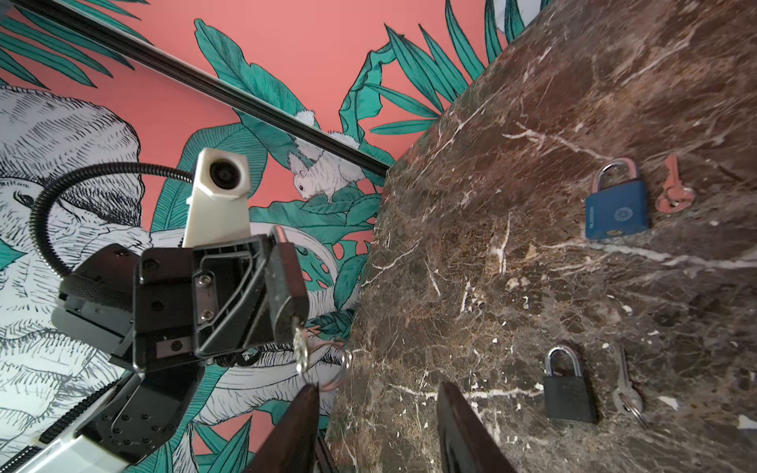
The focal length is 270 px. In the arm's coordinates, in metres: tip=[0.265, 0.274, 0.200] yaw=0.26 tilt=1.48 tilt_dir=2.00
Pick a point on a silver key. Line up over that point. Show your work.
Silver key: at (624, 388)
Spot straight below the gripper: (669, 468)
Offset right in the picture: about 0.006 m (as if seen from straight overhead; perspective puts the point's pixel left of the landing spot)
Offset up in the picture: about 0.039 m
Picture right, in the arm's axes = (cos(yaw), sin(yaw)) = (cos(0.26), sin(0.26)) = (0.966, 0.257)
Picture up, in the arm's axes = (-sin(yaw), cos(yaw)) = (-0.257, 0.966)
Move = offset right * picture right + offset up * picture up = 0.006 * (0.966, 0.257) + 0.039 * (-0.257, 0.966) = (-0.004, 0.039) m
Target = tip + move = (0.265, 0.274) + (-0.004, 0.039) = (0.261, 0.313) m
Length of the move = sqrt((-0.004)^2 + 0.039^2) = 0.039 m
Lined up before the move (within 0.02 m)? 0.039 >= 0.02, so no
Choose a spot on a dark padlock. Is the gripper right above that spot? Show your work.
Dark padlock: at (569, 399)
Spot straight below the gripper: (669, 468)
Offset right in the picture: about -0.027 m
Offset up in the picture: about 0.043 m
Picture right, in the arm's axes = (cos(yaw), sin(yaw)) = (cos(0.26), sin(0.26)) = (0.966, 0.257)
Picture up, in the arm's axes = (-sin(yaw), cos(yaw)) = (-0.257, 0.966)
Move = offset right * picture right + offset up * picture up = -0.027 * (0.966, 0.257) + 0.043 * (-0.257, 0.966) = (-0.037, 0.035) m
Target = tip + move = (0.265, 0.274) + (-0.037, 0.035) = (0.228, 0.309) m
Length of the move = sqrt((-0.037)^2 + 0.035^2) = 0.051 m
Lined up (within 0.02 m)? 0.051 >= 0.02, so no
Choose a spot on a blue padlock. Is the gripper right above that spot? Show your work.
Blue padlock: at (616, 205)
Spot straight below the gripper: (669, 468)
Offset right in the picture: about 0.082 m (as if seen from straight overhead; perspective puts the point's pixel left of the landing spot)
Offset up in the picture: about 0.130 m
Picture right, in the arm's axes = (cos(yaw), sin(yaw)) = (cos(0.26), sin(0.26)) = (0.966, 0.257)
Picture up, in the arm's axes = (-sin(yaw), cos(yaw)) = (-0.257, 0.966)
Move = offset right * picture right + offset up * picture up = 0.082 * (0.966, 0.257) + 0.130 * (-0.257, 0.966) = (0.046, 0.147) m
Target = tip + move = (0.265, 0.274) + (0.046, 0.147) = (0.311, 0.421) m
Length of the move = sqrt(0.046^2 + 0.147^2) = 0.154 m
Lined up (within 0.02 m)? 0.154 >= 0.02, so no
